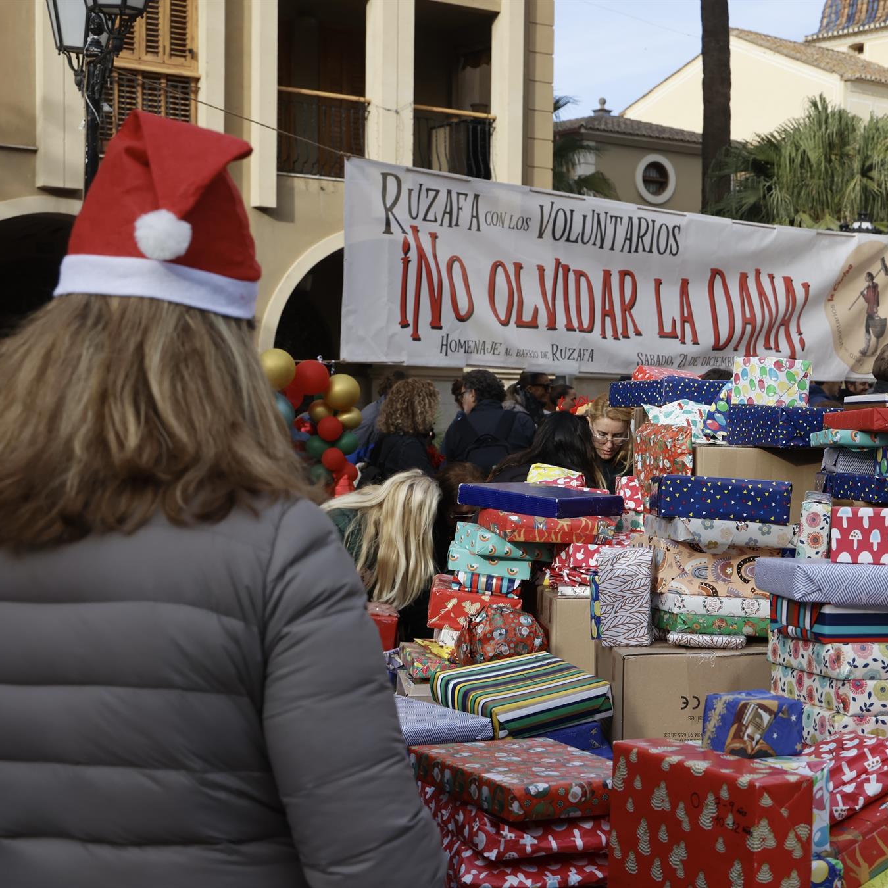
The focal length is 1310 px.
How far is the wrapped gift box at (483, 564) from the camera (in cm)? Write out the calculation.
Edges: (448, 555), (531, 575)
Real span ≈ 29.3 cm
Span in pixels = √((531 − 448)² + (575 − 555)²) = 85 px
Distance = focal length × real span / span in pixels = 1310 × 29.3 / 85 = 451.6 cm
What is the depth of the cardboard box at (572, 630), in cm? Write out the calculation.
Edges: (538, 587), (594, 674)
Real span ≈ 33.6 cm
Span in pixels = √((594 − 538)² + (674 − 587)²) = 103 px
Distance = focal length × real span / span in pixels = 1310 × 33.6 / 103 = 427.3 cm
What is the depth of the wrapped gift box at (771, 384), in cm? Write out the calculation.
Edges: (732, 379), (809, 382)
Real span ≈ 28.5 cm
Span in pixels = √((809 − 732)² + (382 − 379)²) = 77 px
Distance = focal length × real span / span in pixels = 1310 × 28.5 / 77 = 484.9 cm
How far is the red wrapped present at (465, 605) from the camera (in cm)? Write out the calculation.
Edges: (429, 598), (520, 608)
Real span ≈ 30.8 cm
Span in pixels = √((520 − 429)² + (608 − 598)²) = 92 px
Distance = focal length × real span / span in pixels = 1310 × 30.8 / 92 = 438.6 cm
